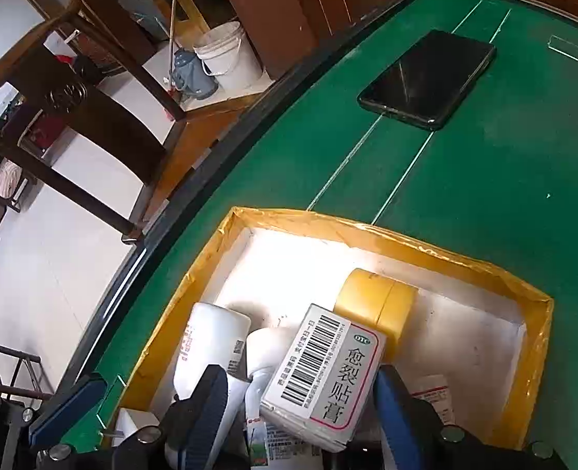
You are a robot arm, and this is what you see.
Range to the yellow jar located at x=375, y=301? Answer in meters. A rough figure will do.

Approx. 0.13 m.

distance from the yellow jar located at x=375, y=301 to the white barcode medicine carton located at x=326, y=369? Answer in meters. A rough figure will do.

Approx. 0.04 m.

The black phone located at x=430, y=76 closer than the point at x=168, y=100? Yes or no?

Yes.

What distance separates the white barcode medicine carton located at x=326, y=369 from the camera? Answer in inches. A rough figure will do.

Approx. 4 in.

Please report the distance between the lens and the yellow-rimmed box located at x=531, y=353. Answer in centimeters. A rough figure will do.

Approx. 10 cm.

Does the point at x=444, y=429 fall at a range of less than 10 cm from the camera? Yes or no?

Yes.

